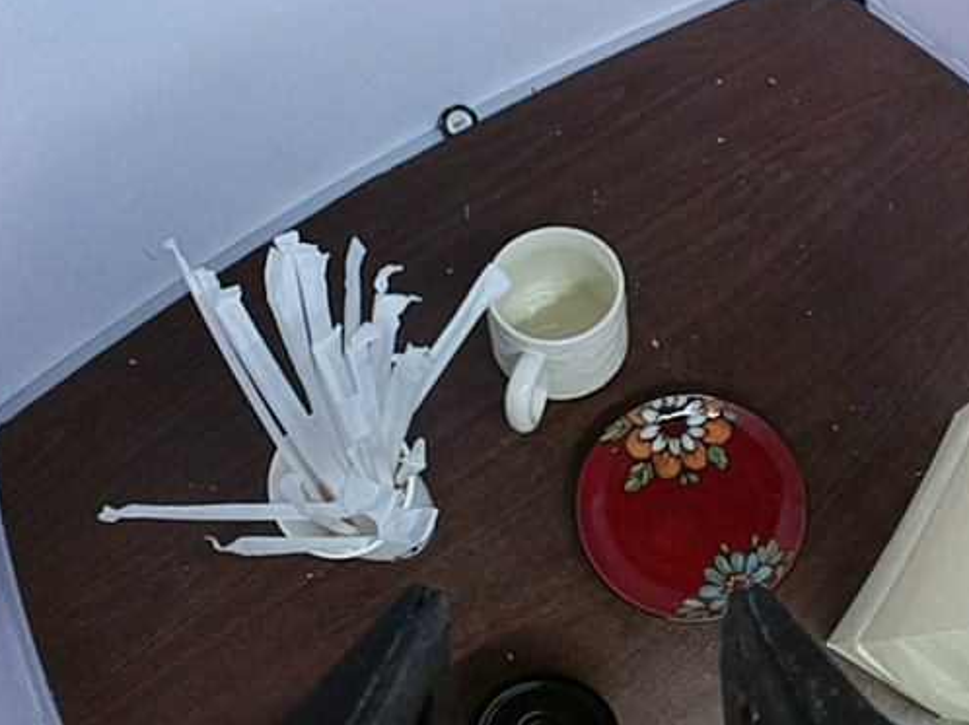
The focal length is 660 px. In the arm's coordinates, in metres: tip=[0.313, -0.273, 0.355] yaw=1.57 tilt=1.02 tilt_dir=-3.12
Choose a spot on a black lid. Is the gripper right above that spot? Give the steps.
Black lid: at (534, 698)
Spot straight below the gripper: (605, 657)
Gap right in the picture ≈ -0.042 m
Gap up in the picture ≈ -0.027 m
Picture right, in the arm's axes = (cos(yaw), sin(yaw)) = (cos(1.57), sin(1.57)) = (0.001, 1.000)
Picture up, in the arm's axes = (-sin(yaw), cos(yaw)) = (-1.000, 0.001)
Move = gap right · picture right + gap up · picture up = -0.042 · (0.001, 1.000) + (-0.027) · (-1.000, 0.001) = (0.027, -0.042) m
New position = tip + move = (0.313, -0.273) + (0.027, -0.042) = (0.340, -0.315) m
Length of the move = √(0.027² + (-0.042)²) = 0.050 m
Lined up (within 0.02 m)? 0.050 ≥ 0.02, so no
